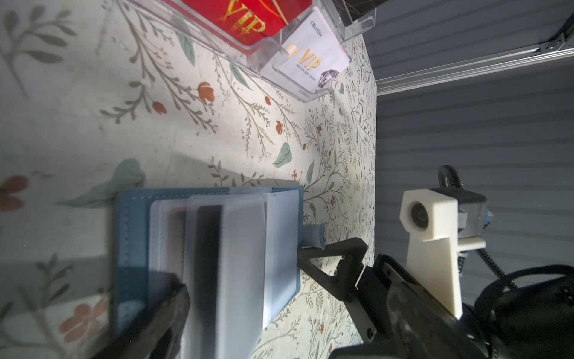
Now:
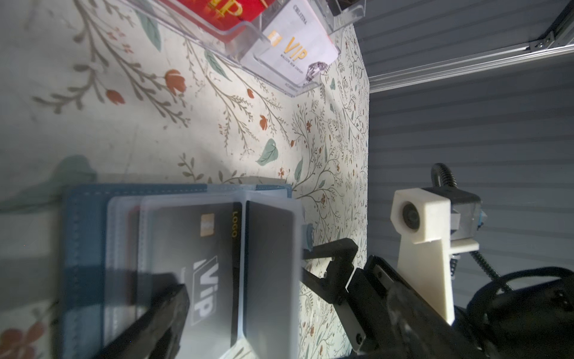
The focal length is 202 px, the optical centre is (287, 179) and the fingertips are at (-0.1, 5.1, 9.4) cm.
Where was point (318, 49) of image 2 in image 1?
[331, 58]
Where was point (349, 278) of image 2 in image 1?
[359, 276]
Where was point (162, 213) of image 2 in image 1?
[196, 212]
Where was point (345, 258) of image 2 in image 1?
[355, 257]
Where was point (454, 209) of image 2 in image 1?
[461, 209]
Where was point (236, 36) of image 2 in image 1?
[257, 49]
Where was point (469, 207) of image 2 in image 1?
[476, 207]
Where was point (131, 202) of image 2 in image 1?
[169, 205]
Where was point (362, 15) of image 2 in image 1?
[372, 25]
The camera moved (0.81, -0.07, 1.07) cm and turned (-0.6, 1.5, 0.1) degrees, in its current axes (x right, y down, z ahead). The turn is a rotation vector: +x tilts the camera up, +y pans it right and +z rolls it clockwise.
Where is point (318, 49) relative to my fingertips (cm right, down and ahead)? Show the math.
Same point in image 1: (331, 58)
Lens distortion: small
Corrected for the turn = (331, 58) rotated by (0.6, -1.5, -0.1) degrees = (326, 56)
Parallax in x = 326 - 318 = 8 px, too small to triangulate
Estimated depth: about 17.0 cm
Right of the camera: about 2.7 cm
Down from the camera: about -10.3 cm
Offset = (right, down, depth) - fingertips = (2.7, -10.3, 17.0) - (-0.1, 5.1, 9.4) = (2.8, -15.4, 7.6) cm
Between the fingers? no
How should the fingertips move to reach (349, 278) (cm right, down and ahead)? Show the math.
Same point in image 1: (359, 276)
Lens distortion: small
Corrected for the turn = (359, 276) rotated by (0.6, -1.5, -0.1) degrees = (353, 272)
Parallax in y = 272 - 278 = -6 px, too small to triangulate
Estimated depth: about 21.3 cm
Right of the camera: about 6.6 cm
Down from the camera: about 9.8 cm
Offset = (right, down, depth) - fingertips = (6.6, 9.8, 21.3) - (-0.1, 5.1, 9.4) = (6.7, 4.7, 11.9) cm
Between the fingers? no
